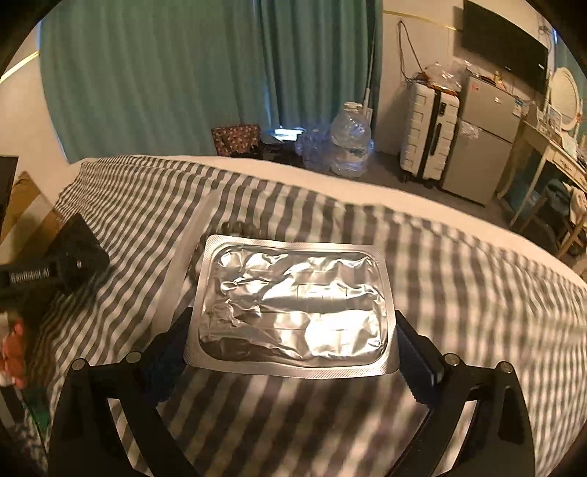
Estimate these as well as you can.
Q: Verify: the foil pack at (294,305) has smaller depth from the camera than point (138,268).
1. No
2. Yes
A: 2
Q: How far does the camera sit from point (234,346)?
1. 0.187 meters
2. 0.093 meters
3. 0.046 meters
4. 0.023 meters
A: 2
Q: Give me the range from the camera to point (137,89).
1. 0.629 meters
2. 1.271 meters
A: 1
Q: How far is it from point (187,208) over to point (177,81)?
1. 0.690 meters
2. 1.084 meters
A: 2
